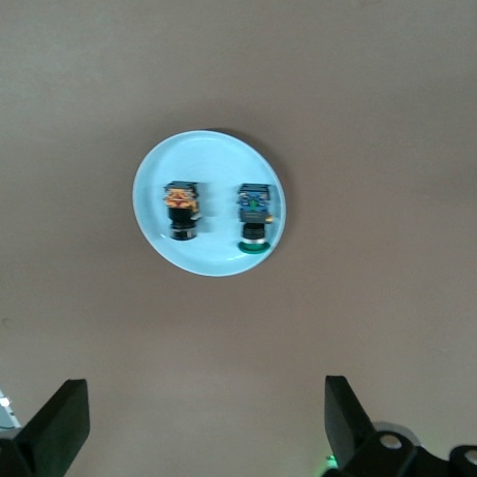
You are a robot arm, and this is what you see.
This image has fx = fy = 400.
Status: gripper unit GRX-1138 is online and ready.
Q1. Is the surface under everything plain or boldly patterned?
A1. It is a mostly plain, smooth brownish-grey surface with no bold pattern.

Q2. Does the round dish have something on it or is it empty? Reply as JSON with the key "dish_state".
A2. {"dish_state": "has items on it"}

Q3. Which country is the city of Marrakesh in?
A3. Marrakesh is in Morocco.

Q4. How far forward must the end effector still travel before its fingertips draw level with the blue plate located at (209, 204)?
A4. 33.4 centimetres

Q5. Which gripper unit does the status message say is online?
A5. The gripper unit that is online is GRX-1138.

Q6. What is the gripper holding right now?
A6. Nothing, it's empty

